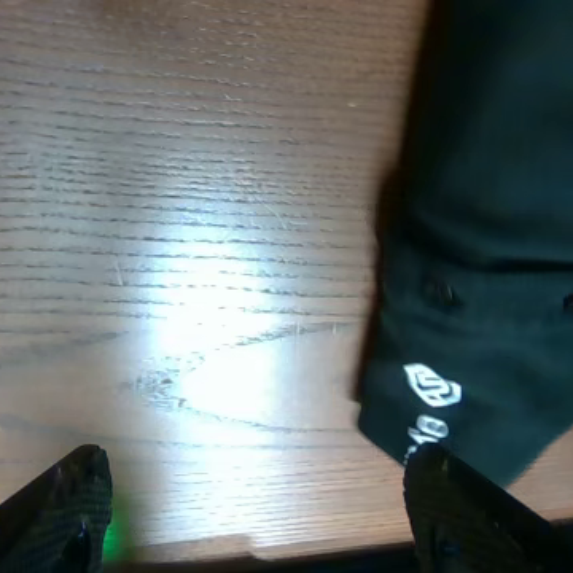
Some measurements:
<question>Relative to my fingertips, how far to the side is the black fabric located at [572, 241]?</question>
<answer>4.5 in to the right</answer>
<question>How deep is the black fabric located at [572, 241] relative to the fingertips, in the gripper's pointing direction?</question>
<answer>approximately 4.1 in</answer>
